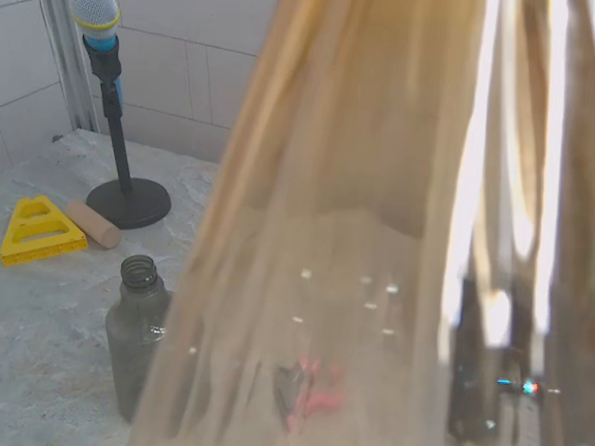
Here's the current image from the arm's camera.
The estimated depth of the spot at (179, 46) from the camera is 86 centimetres.
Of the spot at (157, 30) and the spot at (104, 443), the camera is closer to the spot at (104, 443).
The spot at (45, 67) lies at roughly 91 centimetres from the camera.
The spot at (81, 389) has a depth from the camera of 49 centimetres.
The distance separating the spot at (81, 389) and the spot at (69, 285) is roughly 16 centimetres.
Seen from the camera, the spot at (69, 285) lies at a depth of 61 centimetres.
